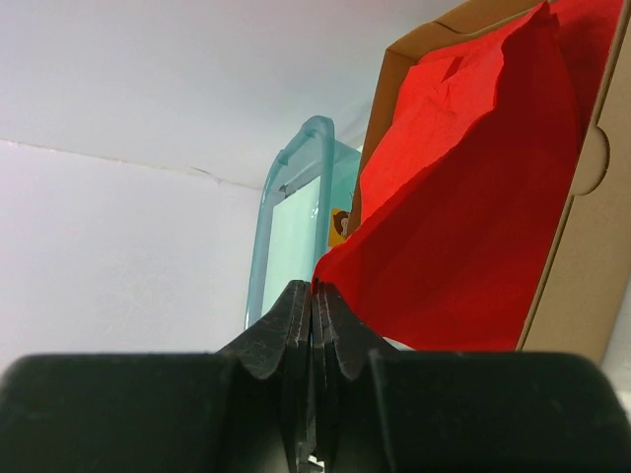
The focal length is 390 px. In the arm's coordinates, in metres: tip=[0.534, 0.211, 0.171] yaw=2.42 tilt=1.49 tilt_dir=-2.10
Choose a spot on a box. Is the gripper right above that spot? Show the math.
Box: pixel (584, 281)
Going straight down, the gripper lands at: (501, 313)
Error right in the picture ≈ 0.025 m
Error up in the picture ≈ 0.011 m
Picture right, in the arm's axes = (cos(yaw), sin(yaw)) = (cos(2.42), sin(2.42)) = (-0.751, 0.661)
Picture up, in the arm's axes = (-sin(yaw), cos(yaw)) = (-0.661, -0.751)
Move = error right · picture right + error up · picture up = 0.025 · (-0.751, 0.661) + 0.011 · (-0.661, -0.751) = (-0.026, 0.008) m
New position = tip + move = (0.534, 0.211) + (-0.026, 0.008) = (0.508, 0.219) m
Length of the move = √((-0.026)² + 0.008²) = 0.027 m
Lined up (within 0.02 m)? 0.027 ≥ 0.02, so no
